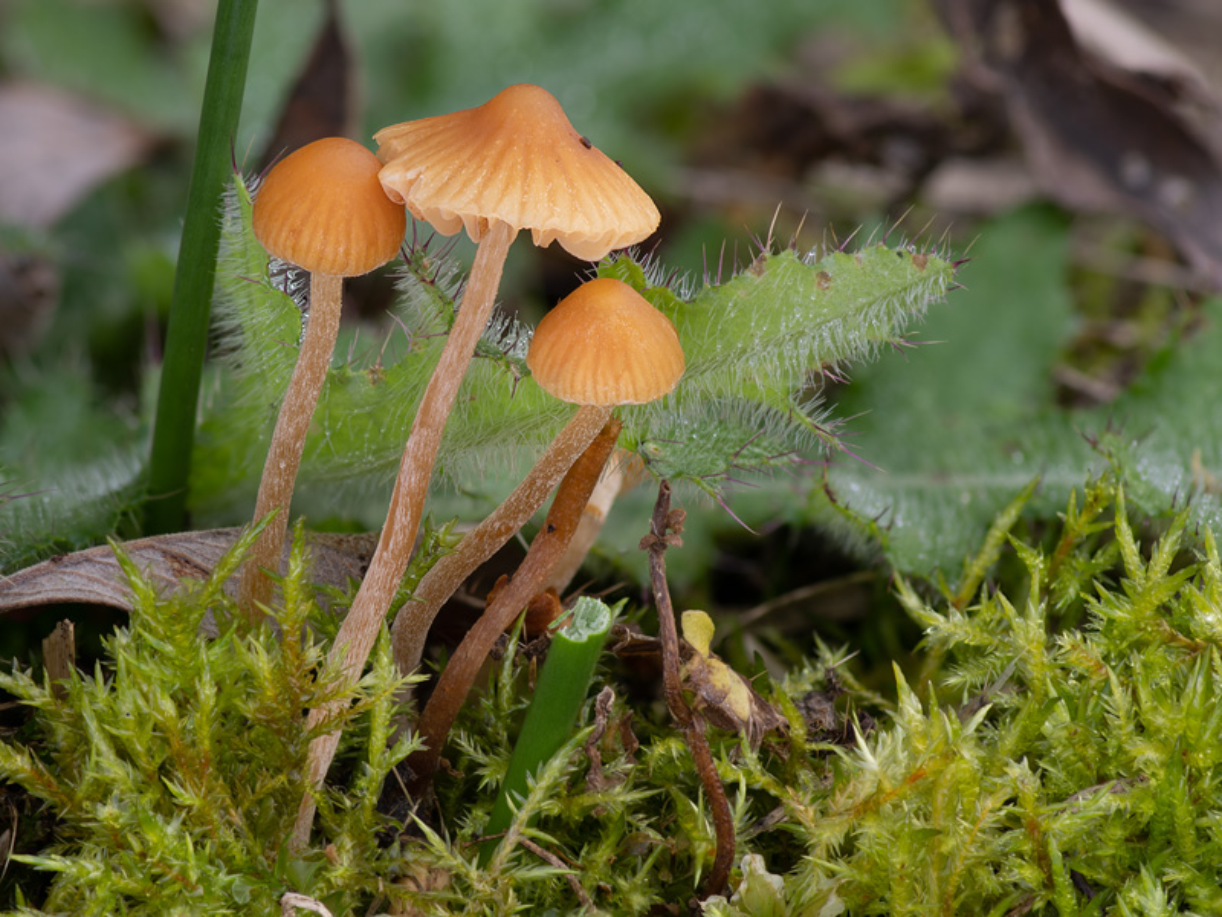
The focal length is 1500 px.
Prompt: how long is the mushroom located at (489, 200) actually, not in the image
Response: 1.7 inches

Prompt: how wide would u say the mushroom located at (489, 200) is
Response: 0.5 inches

Prompt: how far away is the mushroom located at (489, 200) from the camera in this shot
Response: 3.1 inches

